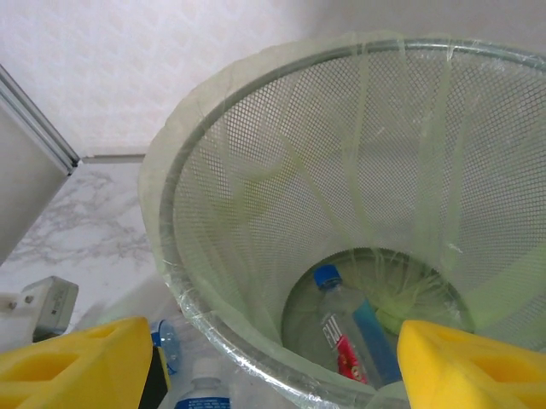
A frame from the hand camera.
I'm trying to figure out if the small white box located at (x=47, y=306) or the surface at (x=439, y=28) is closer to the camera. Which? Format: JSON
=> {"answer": "small white box located at (x=47, y=306)"}
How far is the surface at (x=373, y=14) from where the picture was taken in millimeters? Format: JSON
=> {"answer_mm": 438}
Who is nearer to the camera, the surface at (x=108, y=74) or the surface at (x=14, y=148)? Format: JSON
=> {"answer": "surface at (x=108, y=74)"}
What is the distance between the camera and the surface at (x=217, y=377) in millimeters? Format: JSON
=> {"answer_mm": 365}
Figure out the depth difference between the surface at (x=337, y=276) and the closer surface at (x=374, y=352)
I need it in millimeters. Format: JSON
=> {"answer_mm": 63}
